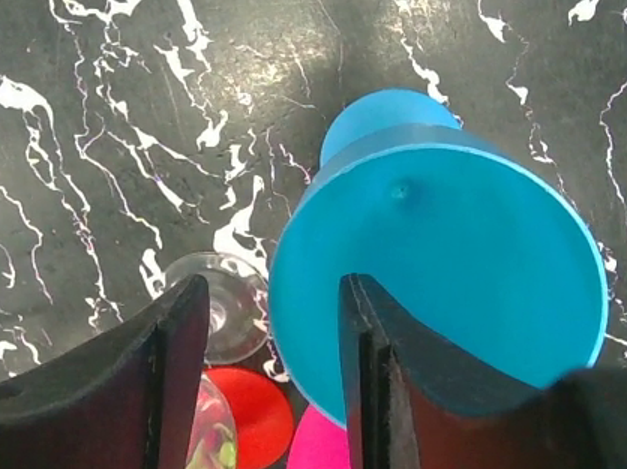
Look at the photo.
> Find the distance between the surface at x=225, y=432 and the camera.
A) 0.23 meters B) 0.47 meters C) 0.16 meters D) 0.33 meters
A) 0.23 meters
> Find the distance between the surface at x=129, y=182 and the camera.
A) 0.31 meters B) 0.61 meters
A) 0.31 meters
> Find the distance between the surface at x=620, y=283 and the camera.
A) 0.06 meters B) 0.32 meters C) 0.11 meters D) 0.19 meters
B) 0.32 meters
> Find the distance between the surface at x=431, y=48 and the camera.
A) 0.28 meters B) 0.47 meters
A) 0.28 meters
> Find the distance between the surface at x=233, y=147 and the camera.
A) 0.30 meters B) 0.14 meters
A) 0.30 meters
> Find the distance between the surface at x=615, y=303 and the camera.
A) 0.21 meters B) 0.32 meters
B) 0.32 meters
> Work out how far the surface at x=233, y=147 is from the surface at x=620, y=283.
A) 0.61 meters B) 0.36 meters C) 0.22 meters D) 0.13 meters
C) 0.22 meters
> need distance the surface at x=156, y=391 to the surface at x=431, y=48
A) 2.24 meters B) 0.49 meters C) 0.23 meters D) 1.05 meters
C) 0.23 meters
